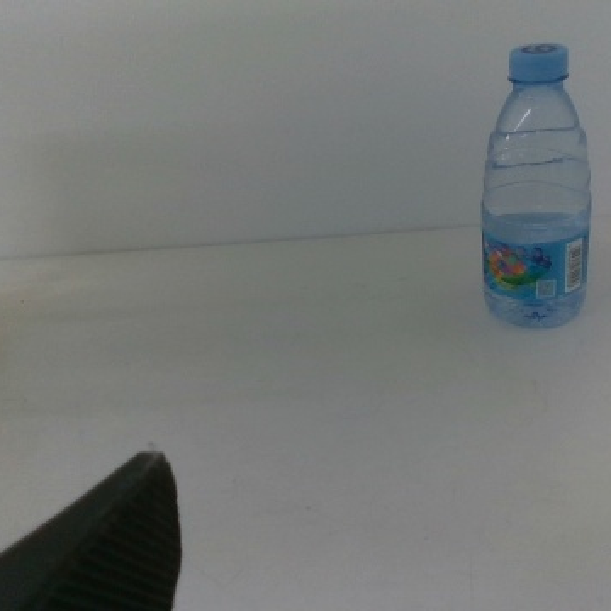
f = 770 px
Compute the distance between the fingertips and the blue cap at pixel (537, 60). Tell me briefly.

About 0.363m straight-line.

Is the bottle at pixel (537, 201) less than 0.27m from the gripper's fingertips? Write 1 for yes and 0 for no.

0

